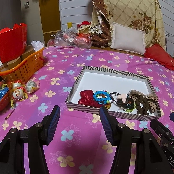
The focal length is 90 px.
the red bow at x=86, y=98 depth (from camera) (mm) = 301
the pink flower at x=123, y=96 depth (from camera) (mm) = 307
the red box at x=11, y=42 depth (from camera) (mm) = 267
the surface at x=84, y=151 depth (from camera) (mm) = 190
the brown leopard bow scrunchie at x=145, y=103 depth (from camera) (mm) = 275
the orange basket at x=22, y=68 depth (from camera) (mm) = 346
